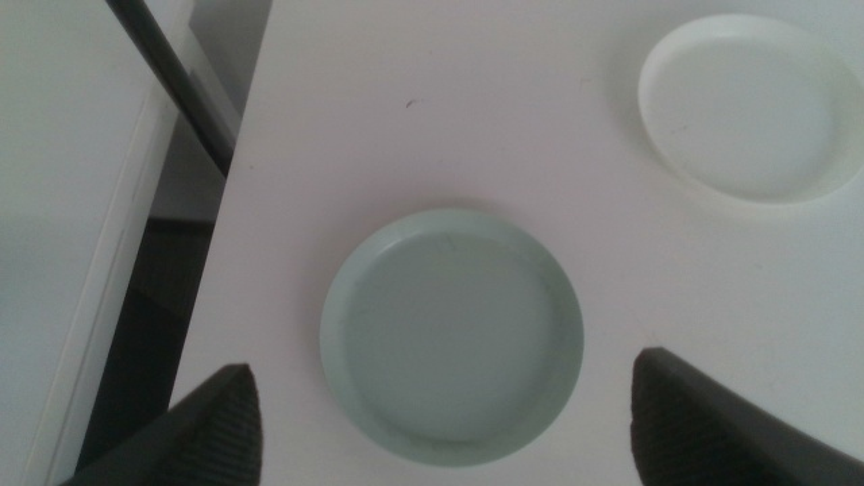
Would the mint green bowl located at <454, 332> make it through a 310 mm-wide passage? Return JSON. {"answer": true}
